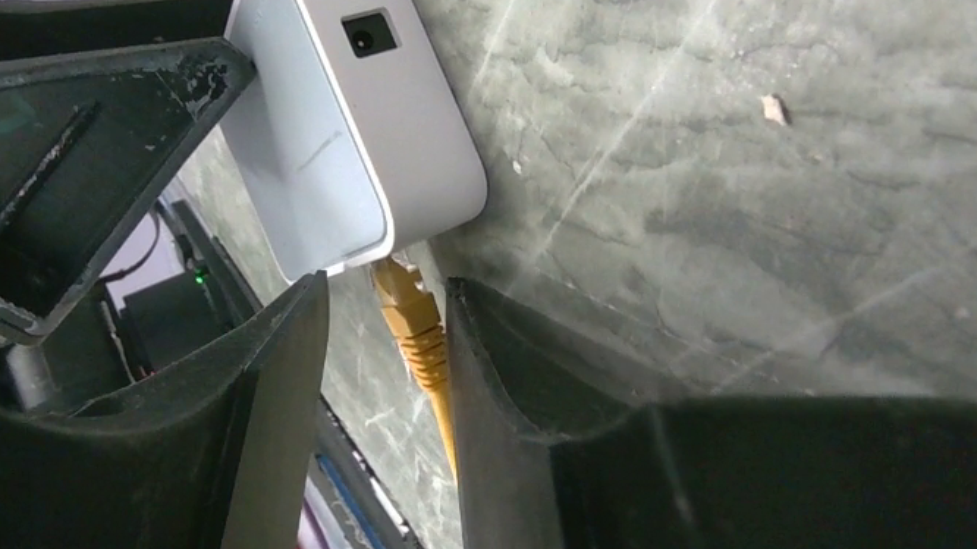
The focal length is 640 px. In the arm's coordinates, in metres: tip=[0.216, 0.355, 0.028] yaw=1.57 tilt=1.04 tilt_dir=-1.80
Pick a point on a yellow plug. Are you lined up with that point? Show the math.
Yellow plug: at (408, 304)
Where the gripper would land if lowered vertically: (392, 283)
Offset right in the picture ≈ 0.005 m
Offset up in the picture ≈ -0.003 m
Picture right, in the arm's axes = (cos(yaw), sin(yaw)) = (cos(1.57), sin(1.57)) = (0.001, 1.000)
Picture up, in the arm's axes = (-sin(yaw), cos(yaw)) = (-1.000, 0.001)
Move = offset right * picture right + offset up * picture up = 0.005 * (0.001, 1.000) + (-0.003) * (-1.000, 0.001) = (0.003, 0.005) m
New position = tip + move = (0.216, 0.355) + (0.003, 0.005) = (0.219, 0.360) m
Length of the move = sqrt(0.003^2 + 0.005^2) = 0.006 m
Lined up (within 0.02 m)? 0.006 < 0.02, so yes
